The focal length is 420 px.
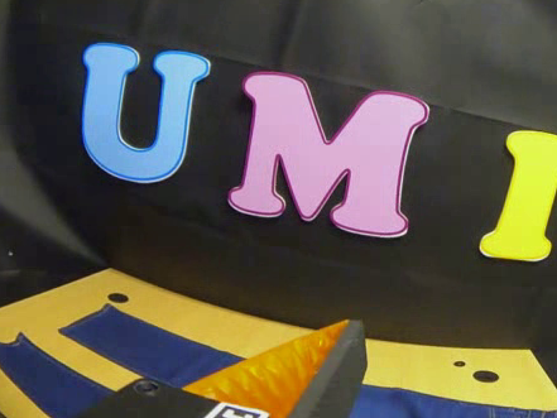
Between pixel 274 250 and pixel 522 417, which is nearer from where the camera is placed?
pixel 522 417

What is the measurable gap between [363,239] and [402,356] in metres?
0.315

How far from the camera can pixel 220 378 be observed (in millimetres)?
114

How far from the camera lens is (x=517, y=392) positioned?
0.622 meters

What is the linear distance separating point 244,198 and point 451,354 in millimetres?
584

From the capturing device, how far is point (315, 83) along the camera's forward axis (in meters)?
0.719

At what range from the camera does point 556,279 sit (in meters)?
0.704

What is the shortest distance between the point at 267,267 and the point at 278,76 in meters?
0.432

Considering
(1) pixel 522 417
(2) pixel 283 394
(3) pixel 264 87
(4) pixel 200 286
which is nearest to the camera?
(2) pixel 283 394

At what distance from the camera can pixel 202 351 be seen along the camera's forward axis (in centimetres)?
78.5

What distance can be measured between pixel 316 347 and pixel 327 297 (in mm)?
743

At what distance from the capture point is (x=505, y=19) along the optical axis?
577 millimetres

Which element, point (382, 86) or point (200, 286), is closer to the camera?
point (382, 86)

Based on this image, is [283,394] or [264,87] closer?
[283,394]

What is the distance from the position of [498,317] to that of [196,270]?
2.226ft

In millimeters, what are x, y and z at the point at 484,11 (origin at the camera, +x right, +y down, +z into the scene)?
(352, -414, 587)

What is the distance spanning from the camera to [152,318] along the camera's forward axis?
890 millimetres

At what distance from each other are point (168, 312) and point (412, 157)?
2.277 feet

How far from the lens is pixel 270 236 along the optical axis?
2.734ft

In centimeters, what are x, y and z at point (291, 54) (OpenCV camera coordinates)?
(0.7, -32.2, 72.2)

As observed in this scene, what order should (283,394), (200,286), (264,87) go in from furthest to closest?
(200,286) > (264,87) > (283,394)

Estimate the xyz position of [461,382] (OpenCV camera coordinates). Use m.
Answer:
(0.316, 0.408, 0.690)

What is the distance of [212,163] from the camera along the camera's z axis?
2.662 ft
